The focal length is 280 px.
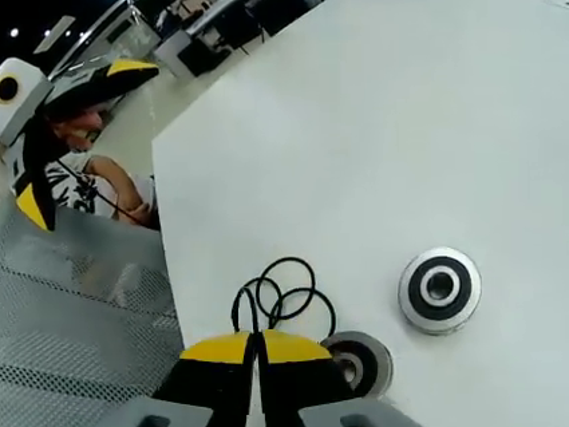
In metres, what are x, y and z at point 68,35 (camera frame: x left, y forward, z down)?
(3.972, 3.379, -3.385)

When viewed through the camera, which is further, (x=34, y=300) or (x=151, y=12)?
(x=151, y=12)

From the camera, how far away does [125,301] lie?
0.22 metres

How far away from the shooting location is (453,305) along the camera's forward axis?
4.13 inches

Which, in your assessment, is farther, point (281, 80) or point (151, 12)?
point (151, 12)

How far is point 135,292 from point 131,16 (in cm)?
603.4

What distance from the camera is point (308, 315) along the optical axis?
6.29 inches

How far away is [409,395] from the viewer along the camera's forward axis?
10.6cm

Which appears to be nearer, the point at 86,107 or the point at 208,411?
the point at 208,411

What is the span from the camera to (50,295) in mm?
170

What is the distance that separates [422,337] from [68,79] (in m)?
0.34

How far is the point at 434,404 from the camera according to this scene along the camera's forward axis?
9.7 centimetres

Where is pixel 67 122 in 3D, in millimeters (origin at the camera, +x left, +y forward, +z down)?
(219, 216, -92)

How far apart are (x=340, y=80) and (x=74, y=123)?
0.29 m

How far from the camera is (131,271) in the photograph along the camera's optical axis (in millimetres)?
248

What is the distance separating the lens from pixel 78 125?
223 millimetres

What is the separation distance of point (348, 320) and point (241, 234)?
4.53 inches

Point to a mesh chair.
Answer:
[34, 352]
